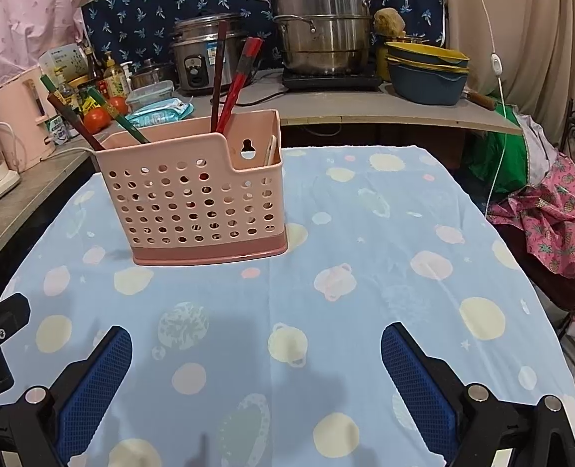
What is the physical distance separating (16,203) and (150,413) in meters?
0.514

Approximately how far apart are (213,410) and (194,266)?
6.47 inches

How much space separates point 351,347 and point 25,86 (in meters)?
0.863

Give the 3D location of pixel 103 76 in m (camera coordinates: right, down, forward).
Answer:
(-0.683, -0.610, 0.915)

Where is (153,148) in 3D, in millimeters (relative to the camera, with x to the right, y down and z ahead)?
(-119, -78, 252)

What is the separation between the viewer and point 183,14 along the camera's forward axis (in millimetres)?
929

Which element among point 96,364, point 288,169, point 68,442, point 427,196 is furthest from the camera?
point 288,169

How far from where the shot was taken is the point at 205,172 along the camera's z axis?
274 millimetres

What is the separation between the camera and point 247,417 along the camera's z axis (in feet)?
0.667

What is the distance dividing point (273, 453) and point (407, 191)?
1.235ft

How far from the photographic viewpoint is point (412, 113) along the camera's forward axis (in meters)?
0.639

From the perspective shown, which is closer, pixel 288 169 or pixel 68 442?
pixel 68 442

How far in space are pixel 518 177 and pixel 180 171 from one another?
0.925 metres

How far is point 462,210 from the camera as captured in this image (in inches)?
15.27

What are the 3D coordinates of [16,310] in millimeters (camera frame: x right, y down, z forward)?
(-146, 41, 116)

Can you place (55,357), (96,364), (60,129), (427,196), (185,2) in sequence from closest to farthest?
(96,364) → (55,357) → (427,196) → (60,129) → (185,2)

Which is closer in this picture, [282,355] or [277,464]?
[277,464]

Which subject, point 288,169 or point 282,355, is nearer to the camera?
point 282,355

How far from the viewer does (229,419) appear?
0.201 m

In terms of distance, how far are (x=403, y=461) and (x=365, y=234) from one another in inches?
9.81

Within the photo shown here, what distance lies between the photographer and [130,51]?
102.8cm

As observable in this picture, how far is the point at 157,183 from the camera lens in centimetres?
27.5

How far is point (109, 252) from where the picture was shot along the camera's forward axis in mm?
352
